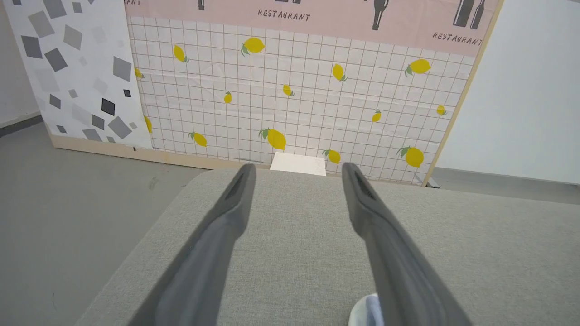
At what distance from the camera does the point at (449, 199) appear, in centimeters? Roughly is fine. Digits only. 40
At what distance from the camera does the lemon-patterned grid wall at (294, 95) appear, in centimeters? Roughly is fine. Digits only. 81
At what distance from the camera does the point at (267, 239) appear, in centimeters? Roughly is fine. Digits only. 29
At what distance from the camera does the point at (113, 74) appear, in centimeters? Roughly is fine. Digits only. 83
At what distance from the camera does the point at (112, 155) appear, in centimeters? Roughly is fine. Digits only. 102
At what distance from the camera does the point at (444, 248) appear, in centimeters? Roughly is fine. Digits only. 29
